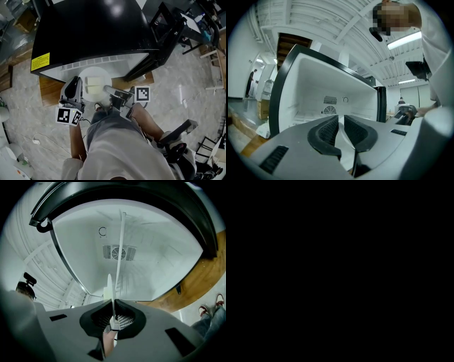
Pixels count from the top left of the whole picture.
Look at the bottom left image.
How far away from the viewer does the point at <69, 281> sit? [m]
2.425 meters

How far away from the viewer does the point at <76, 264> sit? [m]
0.274 meters

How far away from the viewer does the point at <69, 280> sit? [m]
2.388 meters

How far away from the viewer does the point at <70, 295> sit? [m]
2.454 meters

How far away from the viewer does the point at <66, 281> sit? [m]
2.183 meters

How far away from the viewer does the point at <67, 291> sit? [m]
2.118 meters

